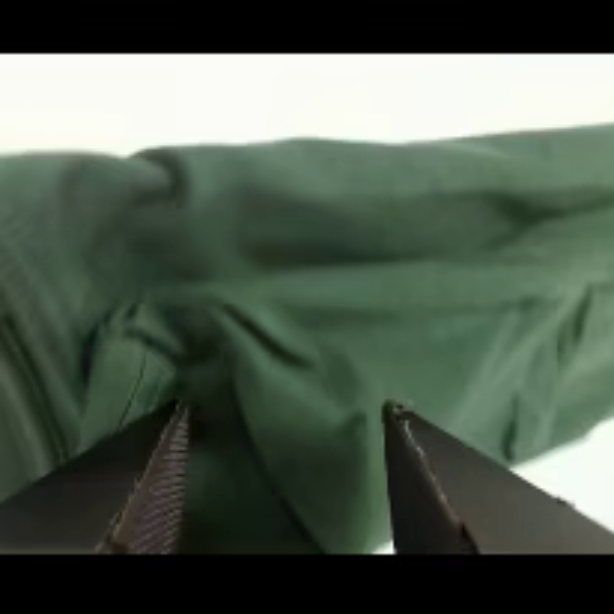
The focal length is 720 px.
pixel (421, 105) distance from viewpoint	237 mm.
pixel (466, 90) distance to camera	246 mm.
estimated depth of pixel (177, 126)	189 mm.
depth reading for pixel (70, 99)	171 mm.
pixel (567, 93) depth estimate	277 mm.
